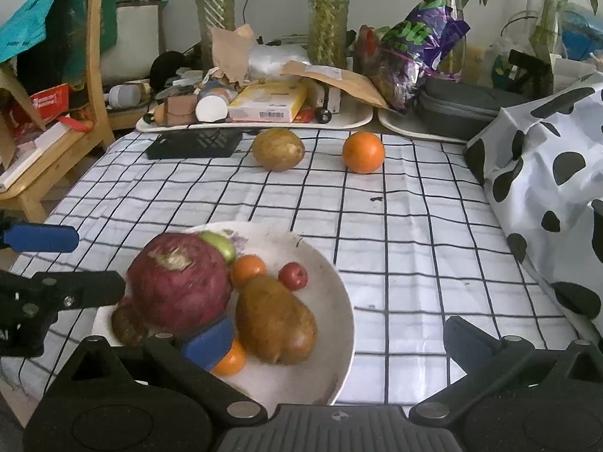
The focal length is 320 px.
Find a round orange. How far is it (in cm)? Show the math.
Pixel: (363, 150)
Edge pixels: (342, 152), (385, 152)
Span in pixels = 385 - 342 = 43 px
Actual span ≈ 5.0 cm
Depth = focal length · actual span / span in pixels = 320 · 5.0 / 43 = 37.2 cm
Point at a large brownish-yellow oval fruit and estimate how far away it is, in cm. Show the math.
Pixel: (277, 147)
Edge pixels: (278, 128), (278, 171)
Span in pixels = 171 - 128 = 43 px
Actual span ≈ 5.2 cm
Depth = focal length · actual span / span in pixels = 320 · 5.2 / 43 = 38.7 cm
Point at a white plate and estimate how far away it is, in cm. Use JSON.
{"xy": [313, 382], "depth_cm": 19.5}
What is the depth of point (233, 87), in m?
0.498
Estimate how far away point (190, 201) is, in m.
0.347
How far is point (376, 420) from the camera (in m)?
0.054
